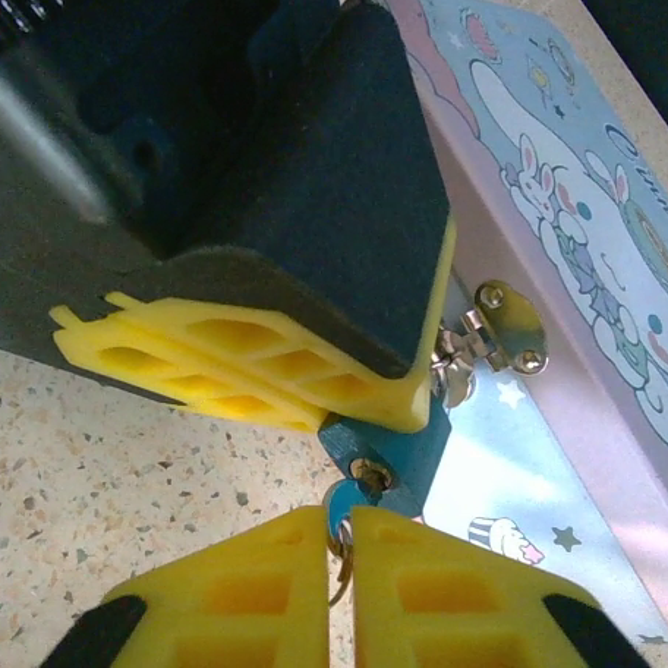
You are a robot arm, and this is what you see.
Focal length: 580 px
If this photo were rotated a quarter turn clockwise, which part would the box @ (594, 258) end up in, bottom or top? -> Bottom
Cutting the print down the middle and keeping only the left piece, would you still have most of the box @ (594, 258)? -> No
